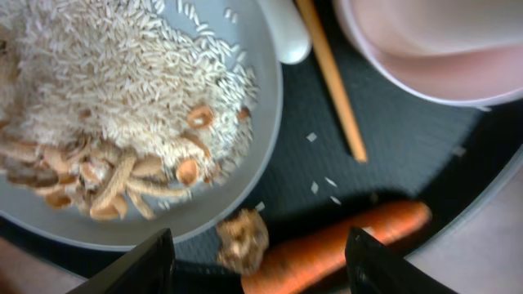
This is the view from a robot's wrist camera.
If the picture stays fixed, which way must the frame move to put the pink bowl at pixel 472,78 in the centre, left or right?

right

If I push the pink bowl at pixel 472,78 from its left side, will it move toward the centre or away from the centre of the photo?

away from the centre

